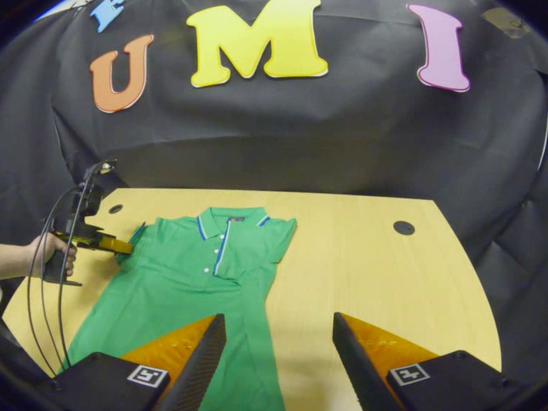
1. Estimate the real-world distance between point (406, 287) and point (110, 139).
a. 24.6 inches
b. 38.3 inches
b.
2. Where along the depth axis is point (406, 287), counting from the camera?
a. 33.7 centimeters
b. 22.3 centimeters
a.
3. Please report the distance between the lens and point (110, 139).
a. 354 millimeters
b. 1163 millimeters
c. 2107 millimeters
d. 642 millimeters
d.
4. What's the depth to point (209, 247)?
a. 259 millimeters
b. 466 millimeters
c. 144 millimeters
b.
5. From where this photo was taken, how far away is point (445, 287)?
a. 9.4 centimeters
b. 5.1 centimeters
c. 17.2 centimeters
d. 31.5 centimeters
d.
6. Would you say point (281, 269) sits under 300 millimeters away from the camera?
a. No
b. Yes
a.
